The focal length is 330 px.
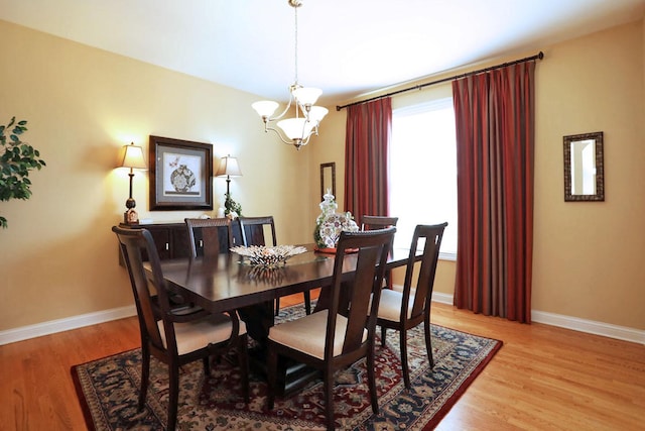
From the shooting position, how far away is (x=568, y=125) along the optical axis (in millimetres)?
3061

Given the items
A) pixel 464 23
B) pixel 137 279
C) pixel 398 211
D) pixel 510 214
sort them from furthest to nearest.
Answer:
pixel 398 211 → pixel 510 214 → pixel 464 23 → pixel 137 279

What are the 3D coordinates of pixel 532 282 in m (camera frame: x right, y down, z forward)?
(2.07, 0.66, 3.29)

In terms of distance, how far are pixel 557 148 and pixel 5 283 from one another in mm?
5042

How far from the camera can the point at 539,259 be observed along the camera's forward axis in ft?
10.7

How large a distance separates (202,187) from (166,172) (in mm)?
438

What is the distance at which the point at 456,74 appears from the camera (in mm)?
3730

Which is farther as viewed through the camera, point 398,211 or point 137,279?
point 398,211

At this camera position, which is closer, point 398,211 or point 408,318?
point 408,318

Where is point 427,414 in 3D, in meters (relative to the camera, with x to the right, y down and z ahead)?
(0.57, 1.08, 1.81)

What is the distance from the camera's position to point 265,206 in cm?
472

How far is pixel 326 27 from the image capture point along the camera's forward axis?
9.41 ft

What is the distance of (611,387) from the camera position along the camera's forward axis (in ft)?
6.86

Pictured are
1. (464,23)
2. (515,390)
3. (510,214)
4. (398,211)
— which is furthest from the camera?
(398,211)

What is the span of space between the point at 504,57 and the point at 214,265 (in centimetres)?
344

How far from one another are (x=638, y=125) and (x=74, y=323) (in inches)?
207

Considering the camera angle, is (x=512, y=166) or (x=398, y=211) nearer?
(x=512, y=166)

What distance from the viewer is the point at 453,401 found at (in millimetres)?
1943

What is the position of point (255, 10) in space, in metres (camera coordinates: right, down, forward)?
(-0.52, -1.59, 2.60)

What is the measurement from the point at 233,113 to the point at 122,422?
3534 mm

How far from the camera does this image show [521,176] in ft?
10.7

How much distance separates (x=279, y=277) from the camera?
1.79m

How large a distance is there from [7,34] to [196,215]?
7.30ft
